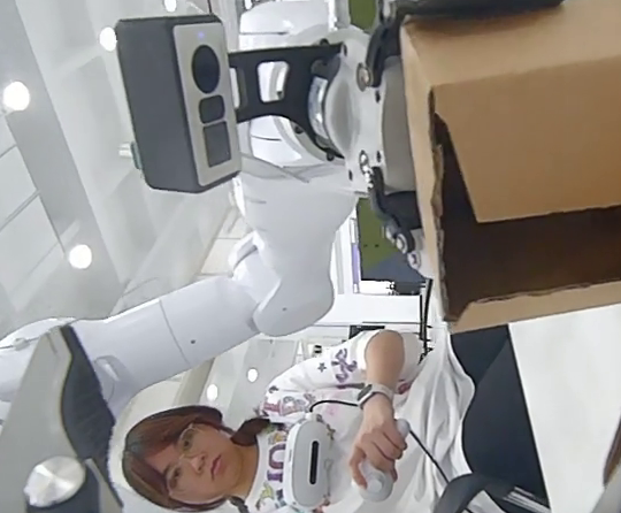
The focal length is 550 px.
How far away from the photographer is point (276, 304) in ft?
2.096

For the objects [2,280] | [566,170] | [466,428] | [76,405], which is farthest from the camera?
[2,280]

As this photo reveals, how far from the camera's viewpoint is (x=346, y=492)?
0.966 meters

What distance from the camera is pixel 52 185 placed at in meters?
5.952

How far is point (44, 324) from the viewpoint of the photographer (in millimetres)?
630

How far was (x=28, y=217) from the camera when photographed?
5.488 m

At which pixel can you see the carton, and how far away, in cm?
[583,101], 12.3 cm

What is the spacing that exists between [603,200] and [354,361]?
95.3 centimetres

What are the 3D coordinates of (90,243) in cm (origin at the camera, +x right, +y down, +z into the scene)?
(-235.8, -14.7, 612.4)

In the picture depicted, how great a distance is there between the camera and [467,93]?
0.125 m

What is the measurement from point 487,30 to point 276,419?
3.323ft

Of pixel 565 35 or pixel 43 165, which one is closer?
pixel 565 35

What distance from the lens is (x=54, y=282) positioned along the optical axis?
5713 millimetres

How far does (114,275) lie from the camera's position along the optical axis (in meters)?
6.293

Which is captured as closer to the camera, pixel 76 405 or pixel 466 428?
pixel 76 405

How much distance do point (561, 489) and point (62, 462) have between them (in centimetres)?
32.4

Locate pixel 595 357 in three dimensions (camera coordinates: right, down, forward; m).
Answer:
(0.139, 0.049, 0.252)

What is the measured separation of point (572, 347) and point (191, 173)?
0.721 feet
